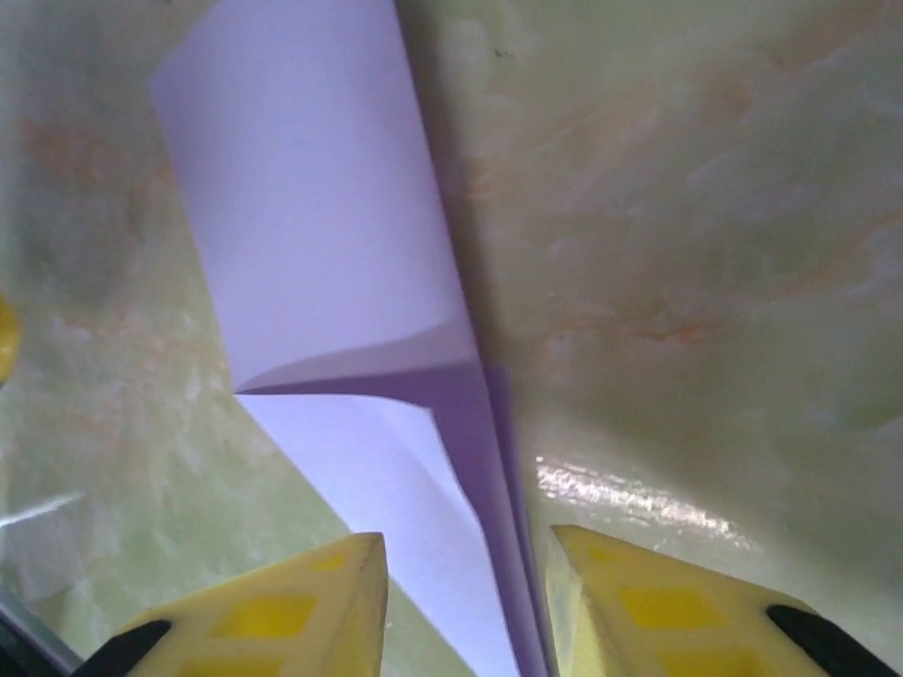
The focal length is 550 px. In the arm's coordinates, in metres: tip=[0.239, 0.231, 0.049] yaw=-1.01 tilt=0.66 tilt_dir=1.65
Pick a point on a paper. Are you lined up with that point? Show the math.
Paper: pixel (318, 239)
Going straight down, the gripper lands at: (555, 482)
Gap right in the picture ≈ -0.068 m
Gap up in the picture ≈ 0.056 m
Picture right, in the arm's axes = (cos(yaw), sin(yaw)) = (cos(-1.01), sin(-1.01)) = (0.532, -0.847)
Picture up, in the arm's axes = (-sin(yaw), cos(yaw)) = (0.847, 0.532)
Move = gap right · picture right + gap up · picture up = -0.068 · (0.532, -0.847) + 0.056 · (0.847, 0.532) = (0.011, 0.087) m
New position = tip + move = (0.239, 0.231) + (0.011, 0.087) = (0.250, 0.318) m
Distance to move = √(0.011² + 0.087²) = 0.088 m
Lined up (within 0.02 m)? 0.088 ≥ 0.02, so no
